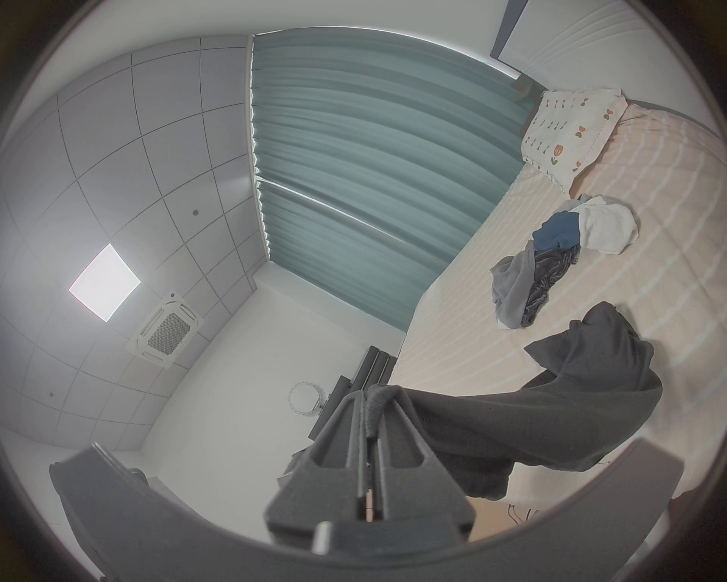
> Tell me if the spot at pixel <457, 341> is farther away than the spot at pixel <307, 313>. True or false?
False.
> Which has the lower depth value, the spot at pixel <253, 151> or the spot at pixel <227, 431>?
spot at pixel <253, 151>
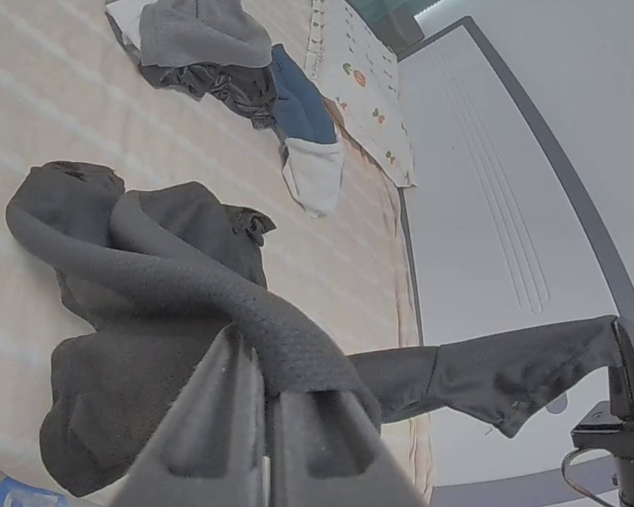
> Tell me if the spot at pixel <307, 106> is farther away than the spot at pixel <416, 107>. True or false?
False.
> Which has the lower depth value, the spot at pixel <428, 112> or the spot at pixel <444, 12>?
spot at pixel <428, 112>
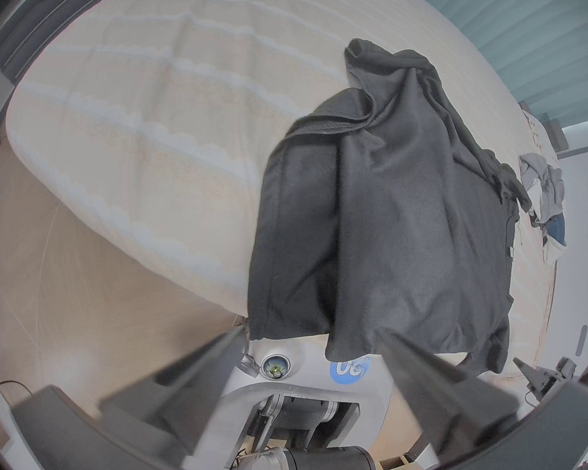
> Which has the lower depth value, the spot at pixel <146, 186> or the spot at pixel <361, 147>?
spot at pixel <146, 186>
